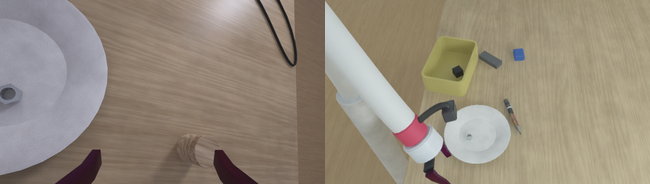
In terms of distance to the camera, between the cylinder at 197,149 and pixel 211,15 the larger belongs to pixel 211,15.
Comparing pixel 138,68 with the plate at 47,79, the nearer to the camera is the plate at 47,79.
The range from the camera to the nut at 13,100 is 16.1 cm.
